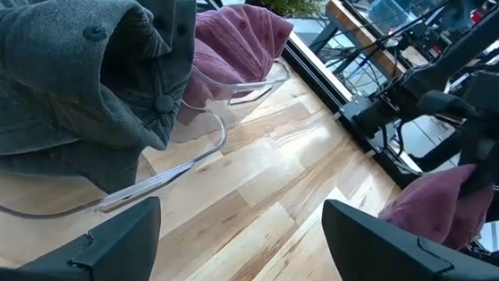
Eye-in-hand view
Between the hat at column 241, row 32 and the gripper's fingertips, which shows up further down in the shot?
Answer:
The gripper's fingertips.
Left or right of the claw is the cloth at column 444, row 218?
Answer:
Right.
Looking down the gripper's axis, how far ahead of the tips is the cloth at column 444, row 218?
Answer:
Around 19.6 centimeters.
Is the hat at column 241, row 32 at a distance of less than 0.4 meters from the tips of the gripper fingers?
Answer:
Yes.
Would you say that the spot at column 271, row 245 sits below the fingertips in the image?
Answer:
Yes.
